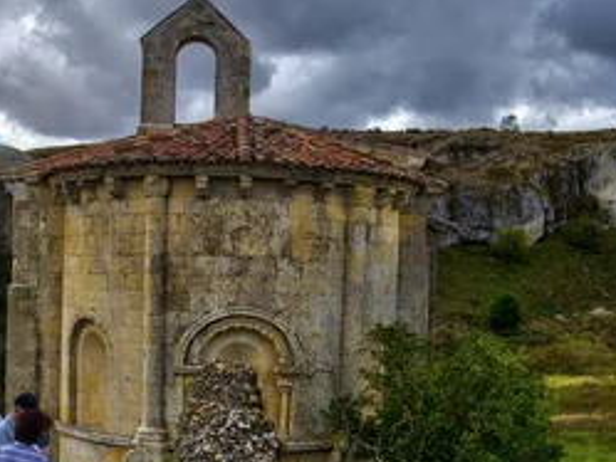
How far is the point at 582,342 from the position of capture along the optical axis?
5400 cm

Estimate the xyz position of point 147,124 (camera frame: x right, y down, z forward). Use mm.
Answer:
(-2861, -1898, 17160)

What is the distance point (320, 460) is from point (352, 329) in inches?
81.3

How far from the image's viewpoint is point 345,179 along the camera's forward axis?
1425 centimetres

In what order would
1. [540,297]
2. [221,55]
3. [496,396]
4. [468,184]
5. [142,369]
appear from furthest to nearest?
[468,184], [540,297], [221,55], [142,369], [496,396]

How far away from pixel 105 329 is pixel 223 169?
328 centimetres

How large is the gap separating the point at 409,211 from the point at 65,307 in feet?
19.8

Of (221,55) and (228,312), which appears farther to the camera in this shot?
(221,55)

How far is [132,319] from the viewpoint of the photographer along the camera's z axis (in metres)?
14.5

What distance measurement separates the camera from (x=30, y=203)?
57.7 feet

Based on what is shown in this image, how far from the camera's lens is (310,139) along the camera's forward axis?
50.8 feet

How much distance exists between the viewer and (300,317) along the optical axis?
14216mm

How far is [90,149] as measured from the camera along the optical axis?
53.1 ft

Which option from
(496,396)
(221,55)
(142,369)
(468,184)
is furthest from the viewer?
(468,184)

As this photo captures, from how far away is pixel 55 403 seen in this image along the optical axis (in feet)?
54.9

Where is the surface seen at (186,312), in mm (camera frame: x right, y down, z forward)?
(-1771, 1196, 14132)

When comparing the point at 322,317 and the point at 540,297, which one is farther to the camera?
the point at 540,297

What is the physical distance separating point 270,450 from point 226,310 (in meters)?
3.64

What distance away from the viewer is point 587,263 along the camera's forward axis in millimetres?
69063

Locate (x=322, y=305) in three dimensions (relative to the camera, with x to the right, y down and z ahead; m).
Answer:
(0.23, 1.11, 14.36)

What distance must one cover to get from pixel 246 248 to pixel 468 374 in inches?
150

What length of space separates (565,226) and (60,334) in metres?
63.3

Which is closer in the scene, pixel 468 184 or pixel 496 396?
pixel 496 396
